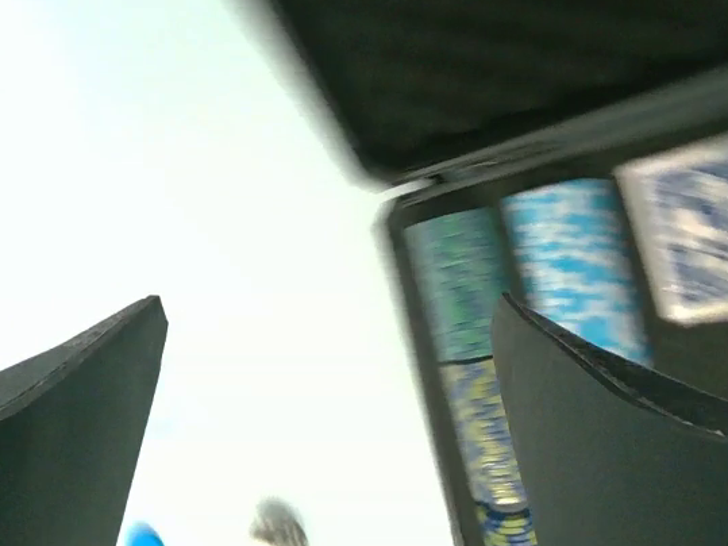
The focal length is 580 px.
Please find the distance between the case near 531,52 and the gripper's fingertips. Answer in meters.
About 0.164 m.
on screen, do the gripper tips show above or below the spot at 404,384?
Above.
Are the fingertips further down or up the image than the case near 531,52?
Down.
